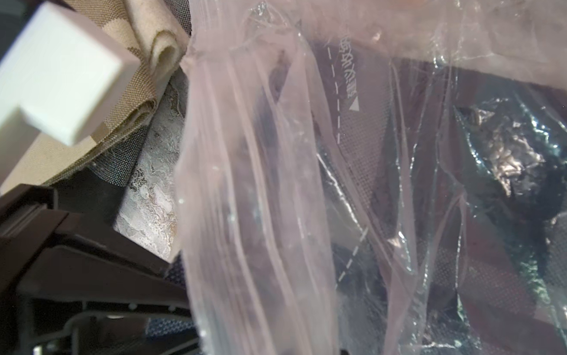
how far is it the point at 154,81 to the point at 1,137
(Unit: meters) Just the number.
0.267
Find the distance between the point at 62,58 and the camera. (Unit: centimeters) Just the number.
9.9
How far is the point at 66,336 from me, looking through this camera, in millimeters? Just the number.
128
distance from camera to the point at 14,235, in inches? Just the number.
5.1
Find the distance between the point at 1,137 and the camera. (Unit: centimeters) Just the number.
10.2
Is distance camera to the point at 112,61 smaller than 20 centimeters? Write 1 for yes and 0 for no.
1
